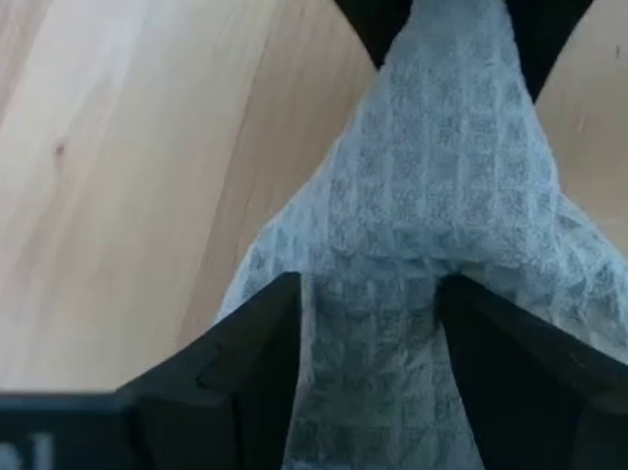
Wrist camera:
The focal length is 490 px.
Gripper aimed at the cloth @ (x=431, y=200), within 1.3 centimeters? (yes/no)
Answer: no
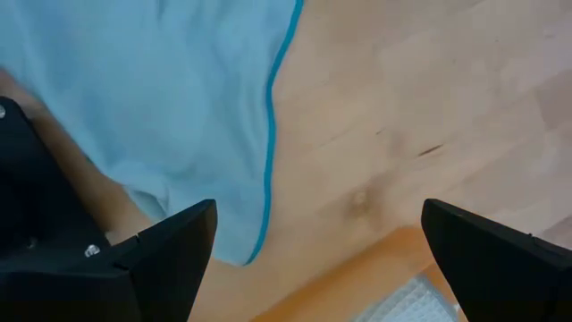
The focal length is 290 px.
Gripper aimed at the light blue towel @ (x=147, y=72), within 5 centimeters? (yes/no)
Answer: no
